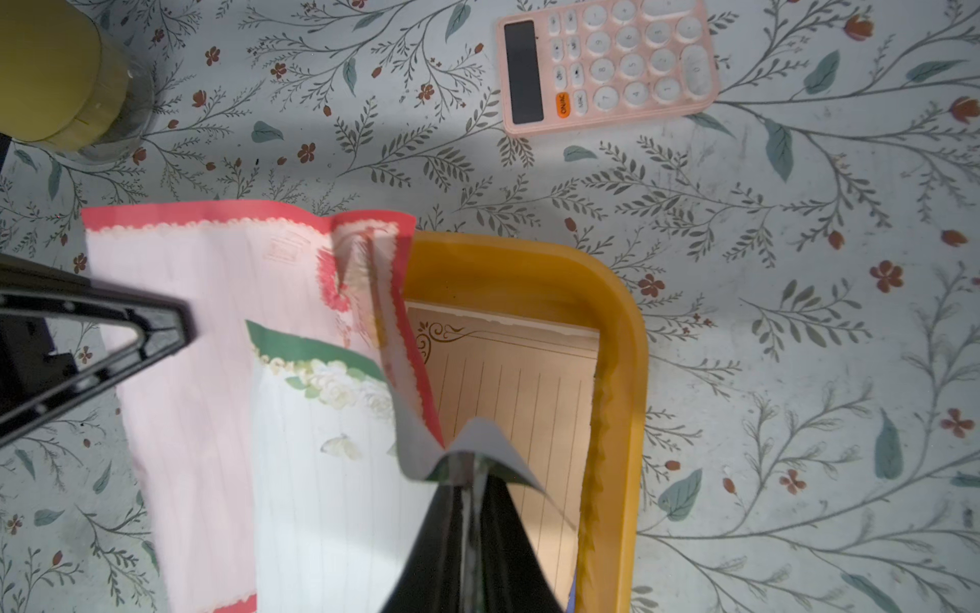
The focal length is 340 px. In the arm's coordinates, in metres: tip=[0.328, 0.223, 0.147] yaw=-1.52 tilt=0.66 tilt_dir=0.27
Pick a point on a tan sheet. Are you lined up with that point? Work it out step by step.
Tan sheet: pixel (520, 403)
Where the gripper would land if it went straight down: (512, 425)
Gap right in the picture ≈ 0.006 m
Gap up in the picture ≈ 0.013 m
Picture right, in the arm's axes = (cos(yaw), sin(yaw)) = (cos(-1.52), sin(-1.52)) = (0.051, -0.999)
Picture up, in the arm's axes = (-sin(yaw), cos(yaw)) = (0.999, 0.051)
Move = gap right * picture right + gap up * picture up = 0.006 * (0.051, -0.999) + 0.013 * (0.999, 0.051) = (0.013, -0.005) m
New position = tip + move = (0.328, 0.223) + (0.013, -0.005) = (0.341, 0.218) m
Distance to move = sqrt(0.013^2 + (-0.005)^2) = 0.014 m
Lined up (within 0.02 m)? 0.014 < 0.02, so yes
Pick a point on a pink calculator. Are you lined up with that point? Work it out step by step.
Pink calculator: pixel (609, 64)
Where the gripper would land if it went straight down: (512, 425)
Gap right in the picture ≈ 0.070 m
Gap up in the picture ≈ 0.224 m
Picture right, in the arm's axes = (cos(yaw), sin(yaw)) = (cos(-1.52), sin(-1.52)) = (0.051, -0.999)
Picture up, in the arm's axes = (-sin(yaw), cos(yaw)) = (0.999, 0.051)
Move = gap right * picture right + gap up * picture up = 0.070 * (0.051, -0.999) + 0.224 * (0.999, 0.051) = (0.227, -0.059) m
New position = tip + move = (0.328, 0.223) + (0.227, -0.059) = (0.555, 0.164) m
Distance to move = sqrt(0.227^2 + (-0.059)^2) = 0.235 m
Lined up (within 0.02 m)? 0.235 >= 0.02, so no
